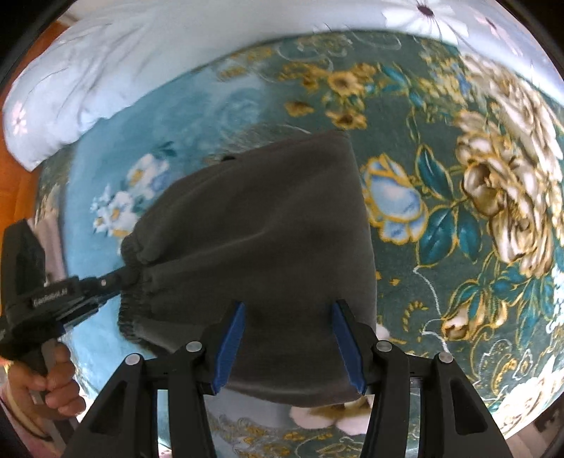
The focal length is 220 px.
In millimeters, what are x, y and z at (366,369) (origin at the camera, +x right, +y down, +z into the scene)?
(29, 44, 66)

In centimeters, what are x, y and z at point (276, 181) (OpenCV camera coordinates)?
(-0.7, -4.5, 14.8)

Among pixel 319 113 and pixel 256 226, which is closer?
pixel 256 226

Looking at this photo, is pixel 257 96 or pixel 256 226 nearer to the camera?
pixel 256 226

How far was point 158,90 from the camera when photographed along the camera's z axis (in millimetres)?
255

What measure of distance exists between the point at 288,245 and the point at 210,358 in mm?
84

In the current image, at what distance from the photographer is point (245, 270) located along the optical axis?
14.1 cm

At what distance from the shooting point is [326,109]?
0.204 m

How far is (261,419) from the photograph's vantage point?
0.195 meters

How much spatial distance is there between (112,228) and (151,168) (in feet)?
0.380

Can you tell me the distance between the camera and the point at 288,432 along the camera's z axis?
0.188m

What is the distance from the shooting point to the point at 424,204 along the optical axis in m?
0.178

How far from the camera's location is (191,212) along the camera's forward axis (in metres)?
0.156

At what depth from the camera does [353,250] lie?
131 mm

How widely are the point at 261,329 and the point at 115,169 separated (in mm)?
345

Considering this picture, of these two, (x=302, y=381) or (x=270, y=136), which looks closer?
(x=302, y=381)

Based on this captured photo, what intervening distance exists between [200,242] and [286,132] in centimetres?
14.4
